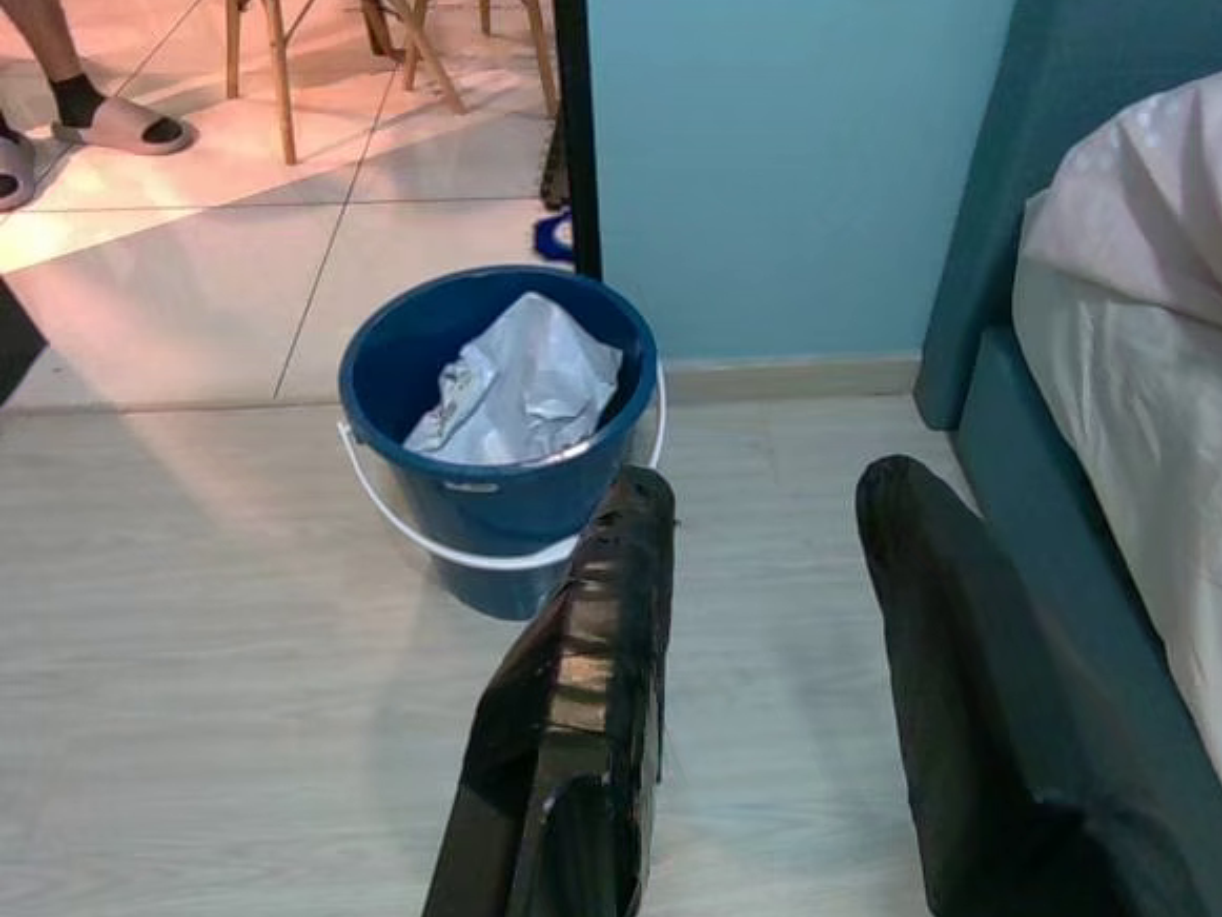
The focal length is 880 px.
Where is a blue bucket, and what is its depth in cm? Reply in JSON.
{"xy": [497, 526], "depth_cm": 80.9}
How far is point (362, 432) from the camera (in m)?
0.776
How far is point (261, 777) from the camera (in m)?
0.855
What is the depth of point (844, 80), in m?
0.881
